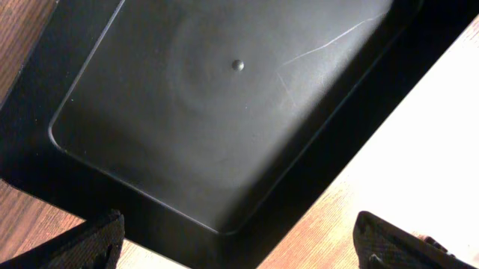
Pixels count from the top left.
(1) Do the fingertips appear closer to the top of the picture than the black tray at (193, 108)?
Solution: No.
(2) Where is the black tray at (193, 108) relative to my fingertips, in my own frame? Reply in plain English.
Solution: Roughly 3.3 centimetres to the left, 1.3 centimetres up and 9.9 centimetres forward.
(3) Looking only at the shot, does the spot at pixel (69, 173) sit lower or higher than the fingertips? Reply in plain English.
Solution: The spot at pixel (69, 173) is higher in the shot.
